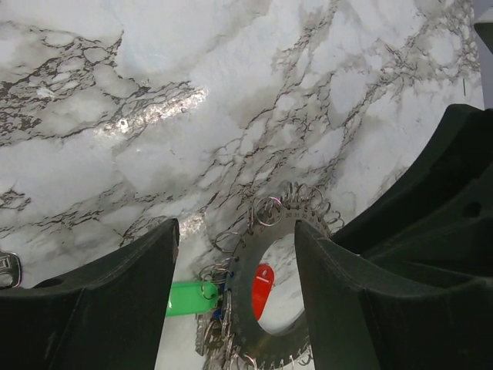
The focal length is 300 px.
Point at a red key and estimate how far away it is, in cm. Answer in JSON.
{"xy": [264, 275], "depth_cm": 24.9}
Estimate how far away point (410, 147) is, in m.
0.39
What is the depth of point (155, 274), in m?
0.11
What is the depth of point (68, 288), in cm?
6.6
